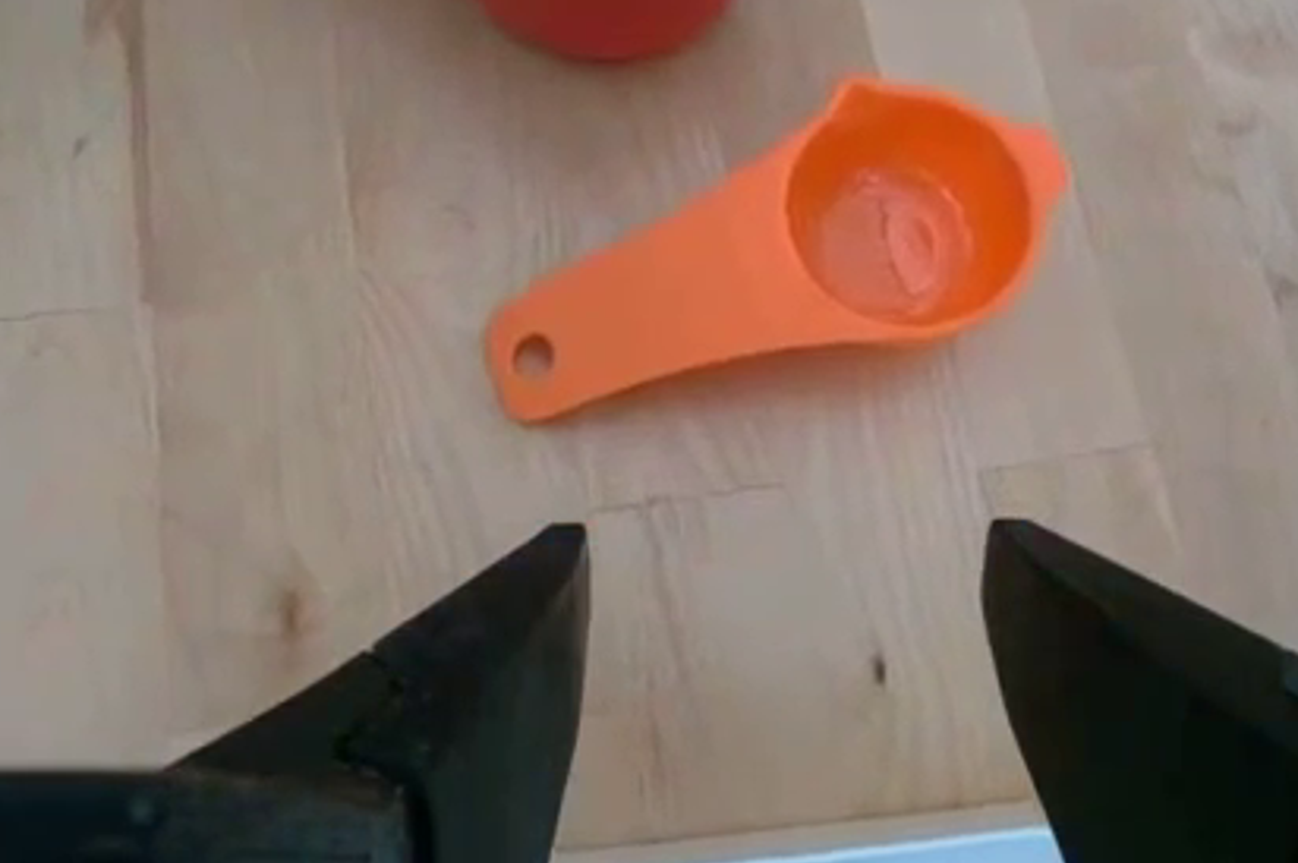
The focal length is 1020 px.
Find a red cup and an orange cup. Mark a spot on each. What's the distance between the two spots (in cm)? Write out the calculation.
Red cup: pixel (600, 1), depth ≈ 23.3 cm
Orange cup: pixel (858, 244), depth ≈ 25.1 cm
Offset across the image ≈ 8.2 cm
Depth offset = 25.1 - 23.3 = 1.8 cm
Distance = √(offset across the image² + depth offset²) = √(8.2² + 1.8²) = 8.4 cm
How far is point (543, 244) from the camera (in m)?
0.248
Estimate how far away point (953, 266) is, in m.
0.247
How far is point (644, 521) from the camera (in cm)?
23.3
